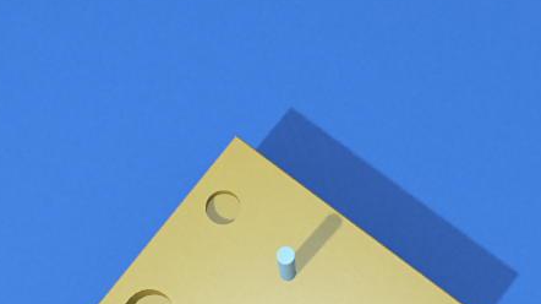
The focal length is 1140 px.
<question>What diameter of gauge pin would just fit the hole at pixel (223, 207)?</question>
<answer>About 13 mm</answer>
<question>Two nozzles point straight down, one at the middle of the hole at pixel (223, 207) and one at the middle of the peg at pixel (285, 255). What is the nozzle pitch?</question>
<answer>About 33 mm</answer>
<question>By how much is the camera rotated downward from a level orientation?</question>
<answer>About 74 deg</answer>
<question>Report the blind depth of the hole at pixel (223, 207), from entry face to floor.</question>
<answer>About 5 mm</answer>
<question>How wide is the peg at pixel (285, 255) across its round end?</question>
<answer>About 6 mm</answer>
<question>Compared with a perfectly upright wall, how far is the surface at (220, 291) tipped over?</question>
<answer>About 90 deg</answer>
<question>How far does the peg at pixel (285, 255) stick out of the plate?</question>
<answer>About 32 mm</answer>
